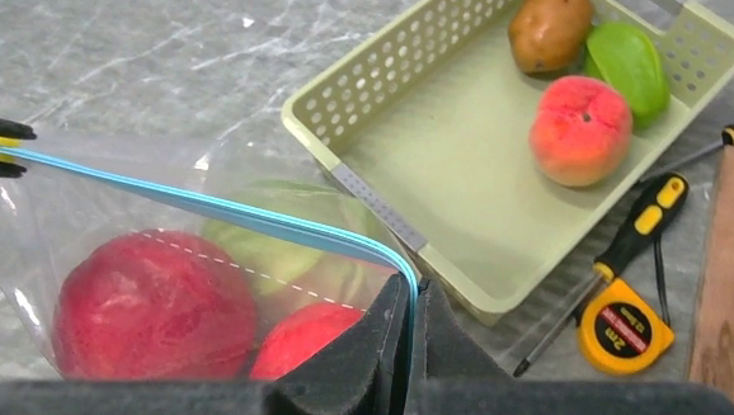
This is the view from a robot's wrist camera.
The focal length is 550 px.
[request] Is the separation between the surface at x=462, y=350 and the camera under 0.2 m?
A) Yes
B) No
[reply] A)
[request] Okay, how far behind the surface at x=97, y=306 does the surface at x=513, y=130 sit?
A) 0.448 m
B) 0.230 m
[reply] B)
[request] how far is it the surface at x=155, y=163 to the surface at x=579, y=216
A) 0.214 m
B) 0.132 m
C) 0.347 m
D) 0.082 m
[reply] C)
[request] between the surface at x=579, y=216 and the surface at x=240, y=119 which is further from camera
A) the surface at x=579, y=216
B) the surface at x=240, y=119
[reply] B)
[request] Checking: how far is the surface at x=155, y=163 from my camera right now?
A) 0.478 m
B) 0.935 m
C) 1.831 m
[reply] A)
